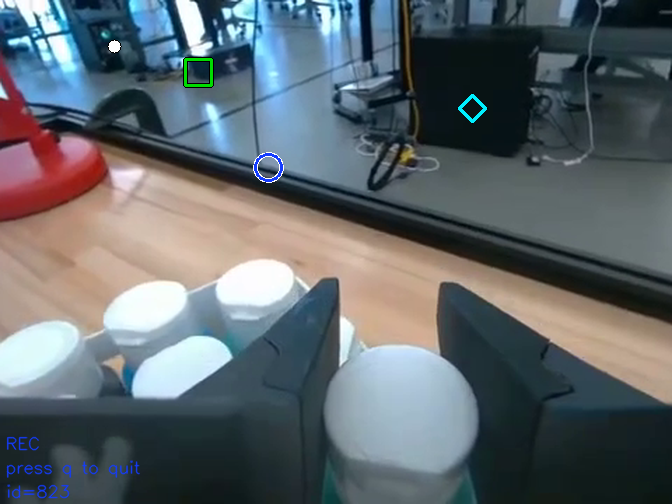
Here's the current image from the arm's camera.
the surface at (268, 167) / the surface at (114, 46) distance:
5.0m.
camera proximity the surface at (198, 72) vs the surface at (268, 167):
The surface at (268, 167).
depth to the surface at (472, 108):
2.2m.
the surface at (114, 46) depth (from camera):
4.5m.
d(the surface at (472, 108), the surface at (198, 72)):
2.7m.
